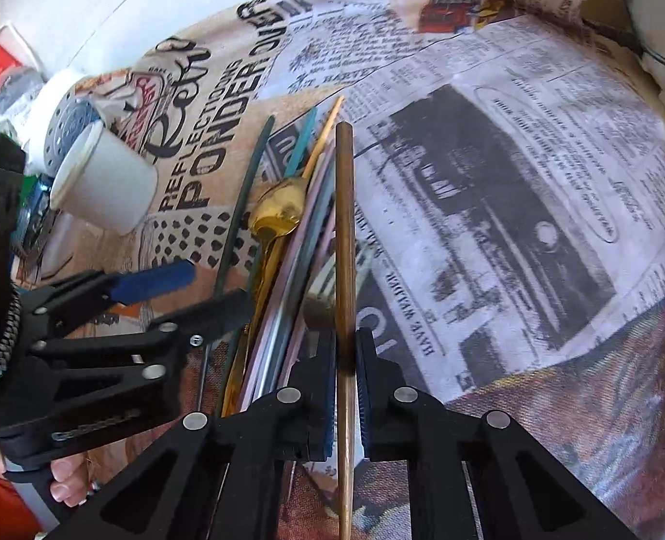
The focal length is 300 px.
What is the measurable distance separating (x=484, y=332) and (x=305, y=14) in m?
0.38

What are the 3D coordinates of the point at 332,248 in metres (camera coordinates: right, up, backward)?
(0.000, 0.012, -0.164)

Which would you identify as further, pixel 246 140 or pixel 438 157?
pixel 246 140

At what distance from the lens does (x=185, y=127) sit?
0.895 ft

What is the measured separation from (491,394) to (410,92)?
19.6 centimetres

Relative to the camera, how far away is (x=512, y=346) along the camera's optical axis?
0.388 ft

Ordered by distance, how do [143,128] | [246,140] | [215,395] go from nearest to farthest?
[215,395], [246,140], [143,128]

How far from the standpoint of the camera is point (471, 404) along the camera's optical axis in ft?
0.39

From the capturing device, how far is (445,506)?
41mm

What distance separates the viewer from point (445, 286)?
138mm

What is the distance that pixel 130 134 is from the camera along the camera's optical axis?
1.130 feet

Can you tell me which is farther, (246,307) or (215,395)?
(215,395)

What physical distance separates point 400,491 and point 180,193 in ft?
0.89

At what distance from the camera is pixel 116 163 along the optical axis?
20.3 cm

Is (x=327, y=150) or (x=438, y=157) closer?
(x=438, y=157)

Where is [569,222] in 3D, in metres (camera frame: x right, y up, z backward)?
(0.126, 0.025, -0.121)

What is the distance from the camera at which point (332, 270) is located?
159 mm

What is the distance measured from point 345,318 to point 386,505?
103 millimetres

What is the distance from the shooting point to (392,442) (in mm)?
67

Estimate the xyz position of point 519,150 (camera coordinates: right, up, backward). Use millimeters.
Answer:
(110, 70, -141)

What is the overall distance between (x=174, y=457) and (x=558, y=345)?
6.16 inches

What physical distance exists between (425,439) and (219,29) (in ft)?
1.44

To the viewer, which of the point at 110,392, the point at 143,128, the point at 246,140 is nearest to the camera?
the point at 110,392
